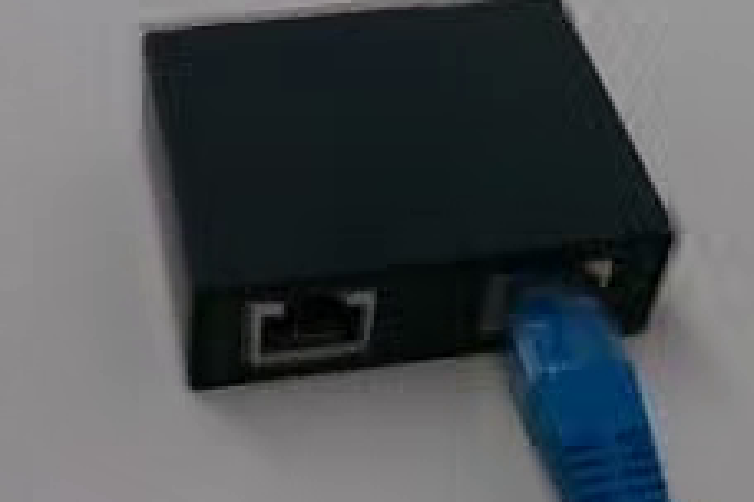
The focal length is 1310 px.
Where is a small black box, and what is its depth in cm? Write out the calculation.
Pixel: (365, 176)
Edges: (164, 211), (633, 148)
Size in pixels = sqrt((633 - 164)^2 + (211 - 148)^2) = 473 px
True size ≈ 5.5 cm
Distance = focal length * true size / size in pixels = 1310 * 5.5 / 473 = 15.2 cm
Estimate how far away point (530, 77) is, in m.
0.16
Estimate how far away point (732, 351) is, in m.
0.15
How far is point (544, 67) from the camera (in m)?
0.16
